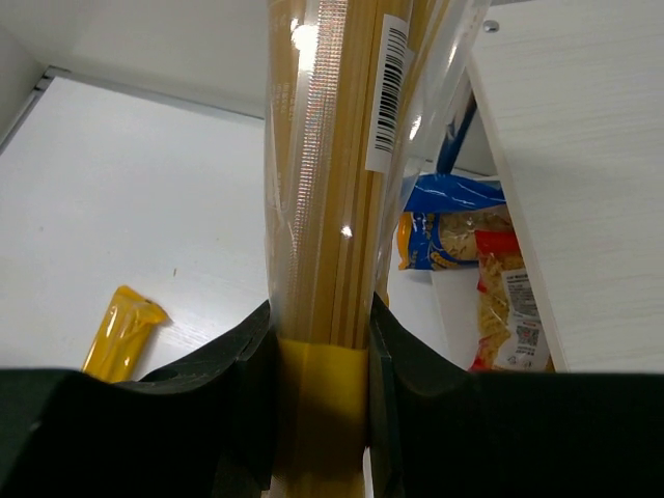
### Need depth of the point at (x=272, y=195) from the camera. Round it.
0.12 meters

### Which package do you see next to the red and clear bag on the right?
The blue package

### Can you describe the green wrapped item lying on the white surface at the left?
The wrapped item at the left is yellow, not green.

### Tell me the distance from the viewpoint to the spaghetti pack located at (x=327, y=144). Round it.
0.11 meters

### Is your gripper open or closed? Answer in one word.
Closed

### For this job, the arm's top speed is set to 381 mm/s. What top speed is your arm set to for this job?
My arm's top speed is set to 381 mm/s.

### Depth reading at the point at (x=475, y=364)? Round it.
0.47 meters

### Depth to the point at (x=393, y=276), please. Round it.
0.60 meters

